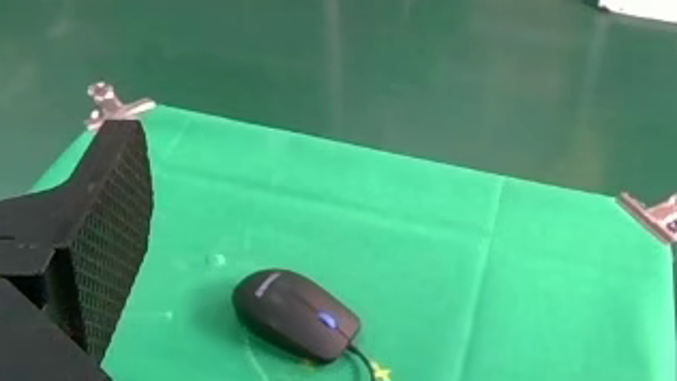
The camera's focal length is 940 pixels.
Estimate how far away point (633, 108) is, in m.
2.177
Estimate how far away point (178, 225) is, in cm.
82.7
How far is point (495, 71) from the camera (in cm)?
229.2
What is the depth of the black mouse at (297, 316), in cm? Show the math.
True size: about 9.7 cm
Opposite edges: (243, 280), (346, 349)
Apparent size = sqrt((346 - 243)^2 + (349 - 280)^2) = 124 px
Distance from the camera = focal length * true size / apparent size = 940 * 9.7 / 124 = 73.5 cm
